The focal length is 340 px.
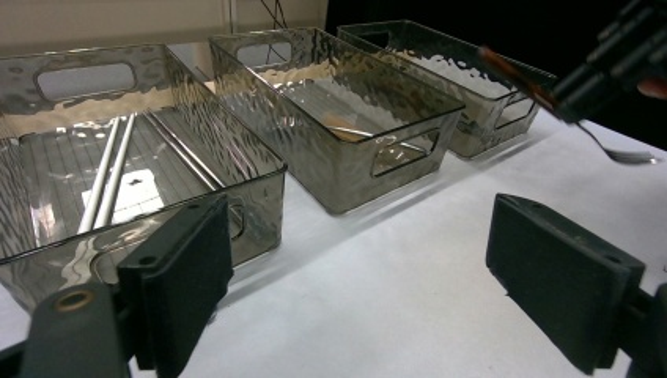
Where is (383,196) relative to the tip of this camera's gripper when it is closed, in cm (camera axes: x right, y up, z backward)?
(3.8, 0.1, -21.4)

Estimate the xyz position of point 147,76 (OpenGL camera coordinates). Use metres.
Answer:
(-0.206, 0.125, -0.375)

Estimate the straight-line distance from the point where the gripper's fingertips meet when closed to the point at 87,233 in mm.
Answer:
135

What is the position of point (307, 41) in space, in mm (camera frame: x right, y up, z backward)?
(-36, 205, -474)

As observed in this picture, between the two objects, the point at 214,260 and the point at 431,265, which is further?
the point at 431,265

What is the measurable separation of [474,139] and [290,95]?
0.808 ft

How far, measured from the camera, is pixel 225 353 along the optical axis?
0.200m

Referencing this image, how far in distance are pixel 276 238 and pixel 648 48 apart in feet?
0.984

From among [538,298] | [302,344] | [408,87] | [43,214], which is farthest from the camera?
[408,87]

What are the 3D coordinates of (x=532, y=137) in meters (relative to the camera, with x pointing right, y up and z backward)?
(0.268, 0.069, -0.458)

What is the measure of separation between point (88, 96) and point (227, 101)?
0.463ft

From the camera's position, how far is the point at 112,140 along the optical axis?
34.0 centimetres

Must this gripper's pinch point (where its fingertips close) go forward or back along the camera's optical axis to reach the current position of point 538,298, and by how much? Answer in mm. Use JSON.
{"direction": "back", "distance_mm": 35}

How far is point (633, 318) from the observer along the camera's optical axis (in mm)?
61

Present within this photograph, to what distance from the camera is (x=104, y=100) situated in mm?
368

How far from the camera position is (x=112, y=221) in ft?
0.862

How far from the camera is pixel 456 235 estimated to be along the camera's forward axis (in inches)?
11.71

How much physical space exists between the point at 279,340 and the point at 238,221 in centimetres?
7.8

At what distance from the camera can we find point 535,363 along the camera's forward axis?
0.707 ft

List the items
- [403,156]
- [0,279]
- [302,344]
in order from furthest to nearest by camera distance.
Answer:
[403,156] > [302,344] > [0,279]

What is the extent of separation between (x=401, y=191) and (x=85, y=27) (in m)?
1.013

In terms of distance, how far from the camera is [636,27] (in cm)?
25.9

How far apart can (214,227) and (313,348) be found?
14.9cm

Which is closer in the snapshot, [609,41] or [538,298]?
[538,298]

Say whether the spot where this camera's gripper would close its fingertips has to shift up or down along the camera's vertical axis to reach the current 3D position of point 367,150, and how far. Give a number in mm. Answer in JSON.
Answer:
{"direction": "up", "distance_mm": 38}

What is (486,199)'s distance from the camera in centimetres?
34.2

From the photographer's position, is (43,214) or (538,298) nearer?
(538,298)
